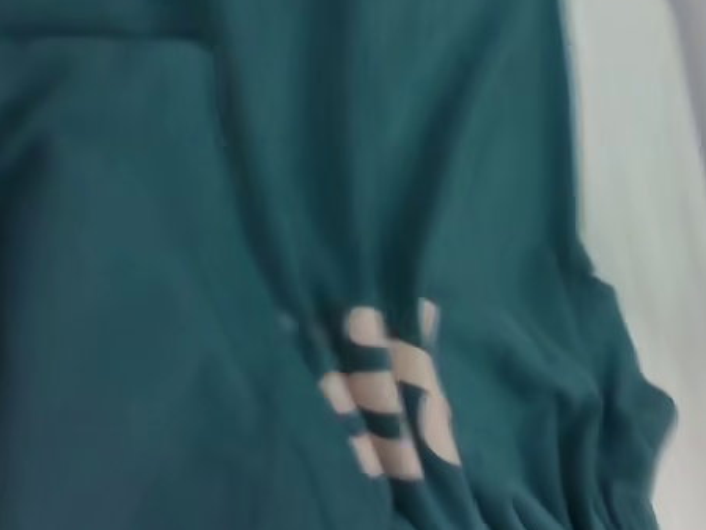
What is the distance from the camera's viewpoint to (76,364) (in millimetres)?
200

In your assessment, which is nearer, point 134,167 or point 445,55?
point 134,167

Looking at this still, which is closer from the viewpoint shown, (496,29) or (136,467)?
(136,467)

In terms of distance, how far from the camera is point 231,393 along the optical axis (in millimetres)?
244

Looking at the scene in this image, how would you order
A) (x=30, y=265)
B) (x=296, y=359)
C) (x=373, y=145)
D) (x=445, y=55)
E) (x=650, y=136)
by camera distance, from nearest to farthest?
(x=30, y=265) < (x=296, y=359) < (x=373, y=145) < (x=445, y=55) < (x=650, y=136)

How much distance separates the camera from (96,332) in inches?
8.17

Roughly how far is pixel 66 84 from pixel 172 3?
0.054 metres

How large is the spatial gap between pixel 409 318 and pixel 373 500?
64 mm

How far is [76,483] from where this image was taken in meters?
0.195

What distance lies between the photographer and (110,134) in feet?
0.746

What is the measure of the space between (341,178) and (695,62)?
0.654m

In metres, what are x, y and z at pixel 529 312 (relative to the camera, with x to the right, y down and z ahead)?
(0.076, 0.021, 0.414)

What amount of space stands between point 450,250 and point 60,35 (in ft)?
0.594

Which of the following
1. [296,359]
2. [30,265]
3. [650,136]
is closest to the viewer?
[30,265]

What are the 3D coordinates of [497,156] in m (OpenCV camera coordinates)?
(0.066, -0.049, 0.431)

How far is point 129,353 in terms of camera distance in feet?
0.710

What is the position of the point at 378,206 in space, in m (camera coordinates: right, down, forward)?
(0.009, -0.020, 0.331)

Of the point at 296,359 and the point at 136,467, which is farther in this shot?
the point at 296,359

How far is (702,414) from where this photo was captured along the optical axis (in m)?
0.656

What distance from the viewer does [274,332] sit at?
26.4cm

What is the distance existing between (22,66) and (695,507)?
51.5cm

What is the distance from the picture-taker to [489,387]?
0.375 metres

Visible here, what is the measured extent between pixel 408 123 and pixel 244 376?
152mm
